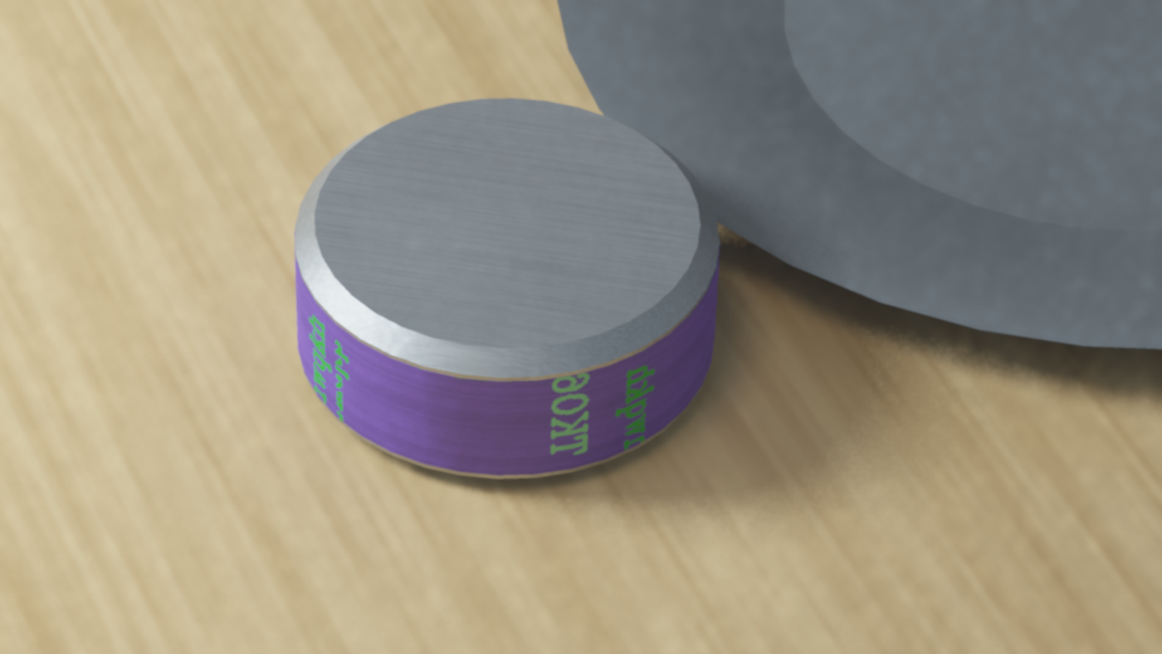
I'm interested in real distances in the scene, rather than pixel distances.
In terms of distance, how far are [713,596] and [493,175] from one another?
0.330 ft

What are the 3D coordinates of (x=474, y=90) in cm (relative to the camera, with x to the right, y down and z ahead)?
(-2.3, -5.2, 93.6)

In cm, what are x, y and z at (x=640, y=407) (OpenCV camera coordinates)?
(1.2, 1.6, 83.9)

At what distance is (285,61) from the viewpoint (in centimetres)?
94.2

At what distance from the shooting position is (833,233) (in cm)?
88.1

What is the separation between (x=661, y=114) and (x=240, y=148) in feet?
0.30

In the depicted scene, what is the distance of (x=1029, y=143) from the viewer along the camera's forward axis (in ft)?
3.02

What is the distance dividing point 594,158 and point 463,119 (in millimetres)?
29

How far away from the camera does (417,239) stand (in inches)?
33.25

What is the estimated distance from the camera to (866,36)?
947 millimetres

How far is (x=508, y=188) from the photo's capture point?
0.86 meters

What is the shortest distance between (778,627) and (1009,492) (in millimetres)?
61

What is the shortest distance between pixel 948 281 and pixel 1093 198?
2.09 inches

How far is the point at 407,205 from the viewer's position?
85.2 centimetres

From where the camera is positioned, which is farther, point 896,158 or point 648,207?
point 896,158

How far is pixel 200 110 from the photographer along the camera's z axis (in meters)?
0.93

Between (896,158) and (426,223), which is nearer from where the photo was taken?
(426,223)

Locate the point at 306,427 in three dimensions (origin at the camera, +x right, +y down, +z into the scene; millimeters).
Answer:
(-55, 20, 854)

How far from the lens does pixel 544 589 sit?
0.82 m

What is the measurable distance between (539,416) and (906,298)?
85mm
